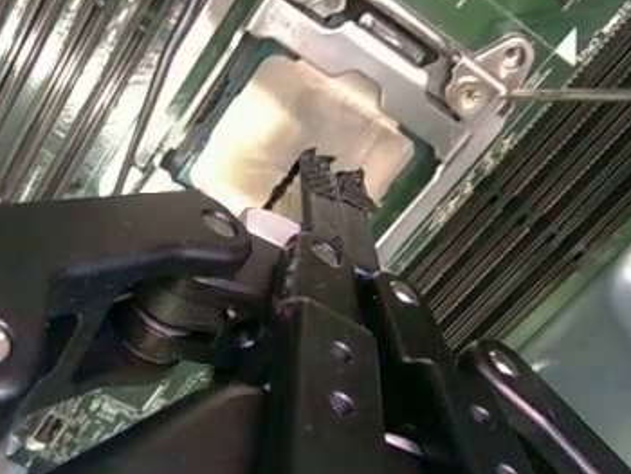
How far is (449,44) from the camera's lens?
0.541 feet

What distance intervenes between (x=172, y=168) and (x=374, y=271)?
62mm

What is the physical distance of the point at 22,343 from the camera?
7.0 centimetres

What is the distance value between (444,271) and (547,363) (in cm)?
4.1

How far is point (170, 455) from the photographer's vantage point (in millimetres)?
71

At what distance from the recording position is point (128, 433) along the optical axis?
73mm

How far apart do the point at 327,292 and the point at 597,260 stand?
0.376 feet

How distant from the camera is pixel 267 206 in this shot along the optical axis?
0.17m

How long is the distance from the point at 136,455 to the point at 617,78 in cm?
14.8

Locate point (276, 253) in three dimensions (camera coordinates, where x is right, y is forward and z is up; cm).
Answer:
(-0.7, 12.7, -0.3)

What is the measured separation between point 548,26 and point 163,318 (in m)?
0.11

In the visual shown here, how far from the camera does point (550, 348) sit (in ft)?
0.68

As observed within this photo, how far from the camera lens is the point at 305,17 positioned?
6.13 inches

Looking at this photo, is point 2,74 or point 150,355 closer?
point 150,355

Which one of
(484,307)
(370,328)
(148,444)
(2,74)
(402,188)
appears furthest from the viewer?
(484,307)

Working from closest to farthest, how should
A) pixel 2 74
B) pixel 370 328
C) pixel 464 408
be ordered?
pixel 464 408 → pixel 370 328 → pixel 2 74

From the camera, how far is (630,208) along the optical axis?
190 mm

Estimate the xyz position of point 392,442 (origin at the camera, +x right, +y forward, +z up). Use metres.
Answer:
(0.010, 0.094, -0.027)

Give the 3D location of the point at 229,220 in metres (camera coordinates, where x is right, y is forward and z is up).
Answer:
(-0.014, 0.118, 0.003)

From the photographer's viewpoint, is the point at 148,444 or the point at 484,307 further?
the point at 484,307

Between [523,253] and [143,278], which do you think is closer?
[143,278]

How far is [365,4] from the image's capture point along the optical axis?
15.8 centimetres

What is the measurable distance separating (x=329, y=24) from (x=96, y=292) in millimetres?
92
